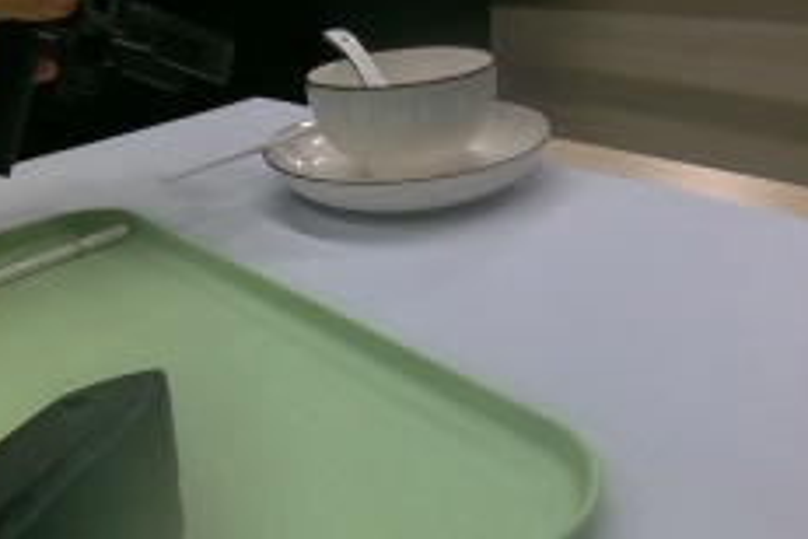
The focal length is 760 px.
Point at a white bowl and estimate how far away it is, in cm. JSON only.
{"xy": [404, 127], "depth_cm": 42.2}
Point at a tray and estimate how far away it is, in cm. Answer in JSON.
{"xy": [393, 495], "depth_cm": 23.8}
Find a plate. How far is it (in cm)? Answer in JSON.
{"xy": [459, 187], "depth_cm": 41.3}
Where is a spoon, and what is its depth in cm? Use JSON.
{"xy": [334, 36], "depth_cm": 49.2}
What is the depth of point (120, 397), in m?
0.08
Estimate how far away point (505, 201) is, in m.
0.45
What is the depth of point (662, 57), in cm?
161.2
